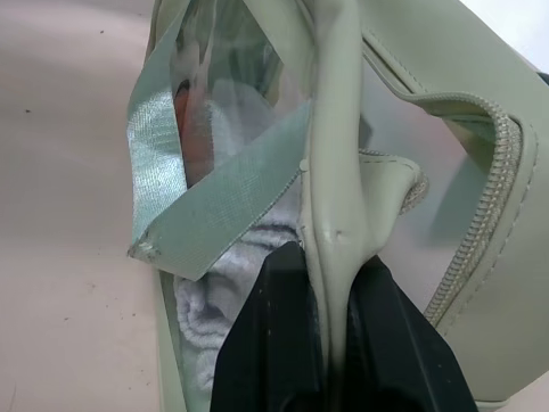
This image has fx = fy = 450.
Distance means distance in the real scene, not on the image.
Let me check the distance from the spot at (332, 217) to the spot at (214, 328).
11.1 centimeters.
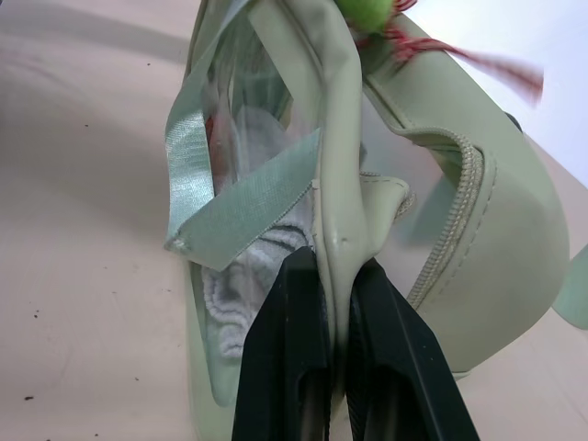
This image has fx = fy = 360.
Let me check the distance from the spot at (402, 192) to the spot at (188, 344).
14.0 centimeters.
